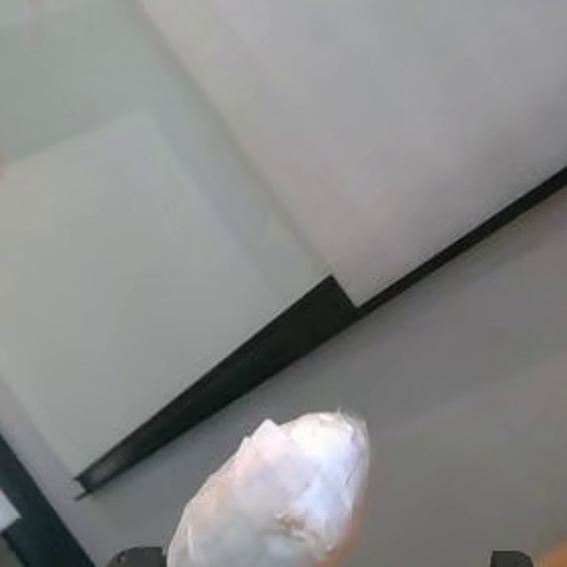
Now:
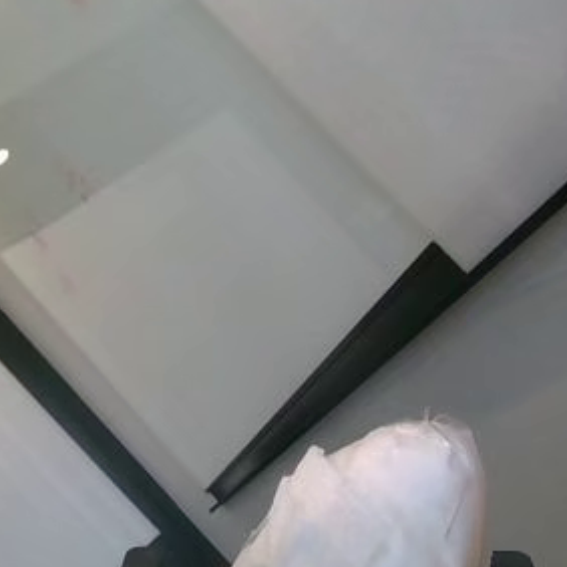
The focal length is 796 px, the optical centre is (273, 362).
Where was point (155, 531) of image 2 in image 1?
[16, 515]
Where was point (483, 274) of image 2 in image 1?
[370, 310]
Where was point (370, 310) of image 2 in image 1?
[265, 326]
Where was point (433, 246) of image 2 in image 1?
[330, 279]
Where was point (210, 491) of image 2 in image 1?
[78, 480]
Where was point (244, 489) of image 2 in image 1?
[112, 482]
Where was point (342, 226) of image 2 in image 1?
[251, 247]
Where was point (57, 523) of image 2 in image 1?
out of view
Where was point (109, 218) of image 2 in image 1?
[22, 200]
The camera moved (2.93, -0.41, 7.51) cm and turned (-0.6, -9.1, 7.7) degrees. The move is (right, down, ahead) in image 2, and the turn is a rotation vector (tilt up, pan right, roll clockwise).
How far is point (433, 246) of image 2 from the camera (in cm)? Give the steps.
Same point in image 1: (330, 279)
Lens distortion: small
Corrected for the turn = (330, 279) rotated by (0.6, 9.1, -7.7) degrees = (447, 253)
Disparity in x = 447 - 433 = 14 px
Pixels from centre = 447 - 273 = 174 px
Depth = (focal length · move right - pixels from centre · move ahead) / disparity = (796 · 2.93 - 174 · 7.51) / 14 = (2332.28 - 1306.74) / 14 = 1025.54 / 14 = 73.3 cm
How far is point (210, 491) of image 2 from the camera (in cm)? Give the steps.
Same point in image 1: (78, 480)
Lens distortion: small
Corrected for the turn = (78, 480) rotated by (0.6, 9.1, -7.7) degrees = (224, 485)
Disparity in x = 224 - 210 = 14 px
Pixels from centre = 224 - 273 = -49 px
Depth = (focal length · move right - pixels from centre · move ahead) / disparity = (796 · 2.93 - (-49) · 7.51) / 14 = (2332.28 - (-367.99)) / 14 = 2700.27 / 14 = 192.9 cm
